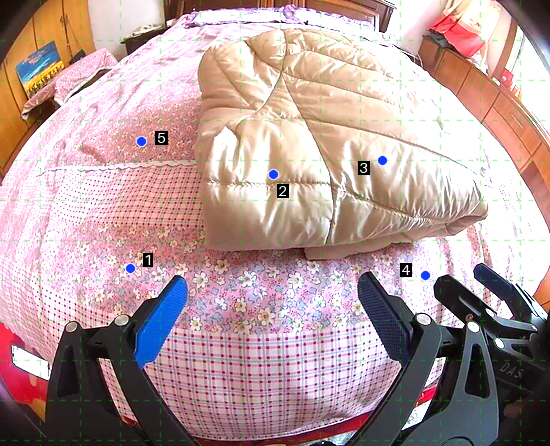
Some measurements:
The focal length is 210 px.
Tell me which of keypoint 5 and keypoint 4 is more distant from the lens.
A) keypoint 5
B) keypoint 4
A
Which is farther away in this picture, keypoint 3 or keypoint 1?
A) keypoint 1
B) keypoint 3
A
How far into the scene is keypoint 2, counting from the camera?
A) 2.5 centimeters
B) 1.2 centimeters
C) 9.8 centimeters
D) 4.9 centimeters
C
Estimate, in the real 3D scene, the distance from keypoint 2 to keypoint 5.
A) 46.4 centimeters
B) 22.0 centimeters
B
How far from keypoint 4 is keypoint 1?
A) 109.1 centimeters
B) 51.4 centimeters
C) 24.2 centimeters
C
